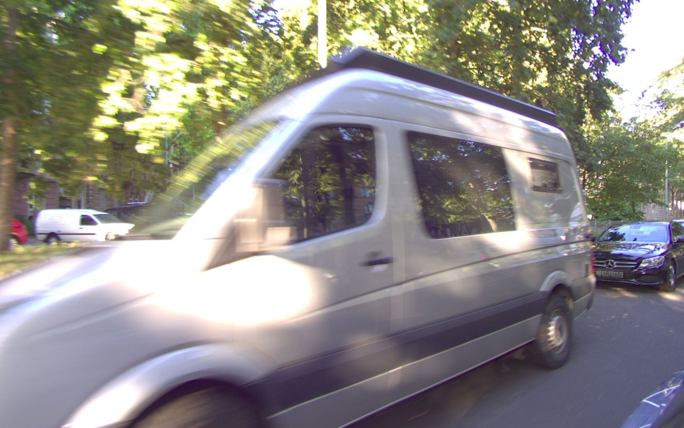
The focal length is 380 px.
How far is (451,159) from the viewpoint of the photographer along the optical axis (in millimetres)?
3012

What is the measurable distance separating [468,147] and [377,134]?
3.22 feet

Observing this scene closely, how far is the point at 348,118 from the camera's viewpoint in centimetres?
243

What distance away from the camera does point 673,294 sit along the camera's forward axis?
7.20 m

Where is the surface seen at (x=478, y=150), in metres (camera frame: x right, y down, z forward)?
(1.15, -0.52, 3.20)

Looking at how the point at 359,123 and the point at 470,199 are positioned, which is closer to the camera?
the point at 359,123

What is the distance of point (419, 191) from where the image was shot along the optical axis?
2814 mm

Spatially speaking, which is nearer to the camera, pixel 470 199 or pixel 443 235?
pixel 443 235

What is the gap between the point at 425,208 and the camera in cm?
276

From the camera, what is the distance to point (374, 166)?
2.56 meters

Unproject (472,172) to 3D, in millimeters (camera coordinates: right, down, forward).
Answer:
(1092, -330, 3166)

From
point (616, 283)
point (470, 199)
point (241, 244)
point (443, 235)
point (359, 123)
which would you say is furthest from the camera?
point (616, 283)

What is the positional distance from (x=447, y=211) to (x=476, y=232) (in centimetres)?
32

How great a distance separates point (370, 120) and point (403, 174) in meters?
0.41

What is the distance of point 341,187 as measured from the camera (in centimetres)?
223

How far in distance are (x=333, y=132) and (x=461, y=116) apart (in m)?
1.12

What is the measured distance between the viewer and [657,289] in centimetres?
776

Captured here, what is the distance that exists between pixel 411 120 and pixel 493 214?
1.08m

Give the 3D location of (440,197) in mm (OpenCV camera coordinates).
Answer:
(748, -121, 2902)

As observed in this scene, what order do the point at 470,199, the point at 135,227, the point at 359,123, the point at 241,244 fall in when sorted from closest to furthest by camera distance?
1. the point at 135,227
2. the point at 359,123
3. the point at 470,199
4. the point at 241,244

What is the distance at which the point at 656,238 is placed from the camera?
27.6 ft

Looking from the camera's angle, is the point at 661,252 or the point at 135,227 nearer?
the point at 135,227

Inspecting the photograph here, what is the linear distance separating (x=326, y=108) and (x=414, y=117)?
79cm
